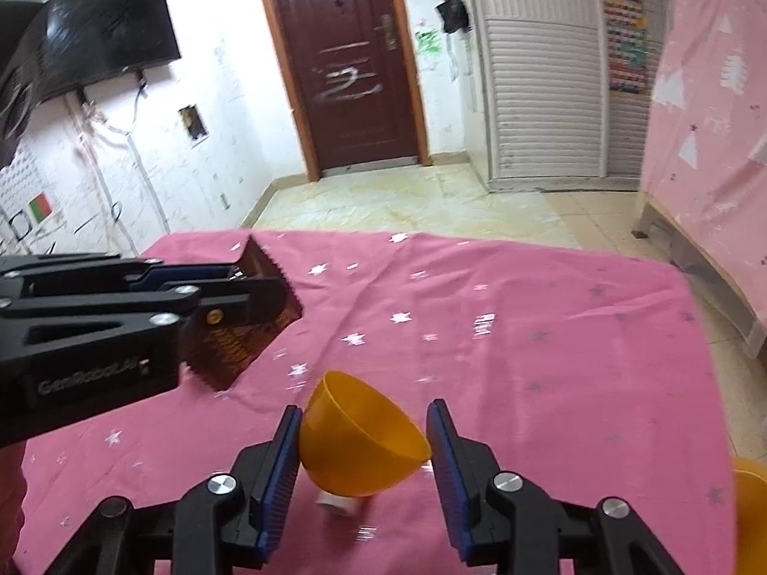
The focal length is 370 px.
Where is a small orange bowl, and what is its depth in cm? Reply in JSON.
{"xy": [361, 442], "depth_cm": 9.7}
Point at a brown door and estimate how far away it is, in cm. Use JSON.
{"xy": [346, 49], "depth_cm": 199.2}
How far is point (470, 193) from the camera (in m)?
2.059
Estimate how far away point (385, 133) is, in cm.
239.4
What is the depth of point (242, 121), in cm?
214.4
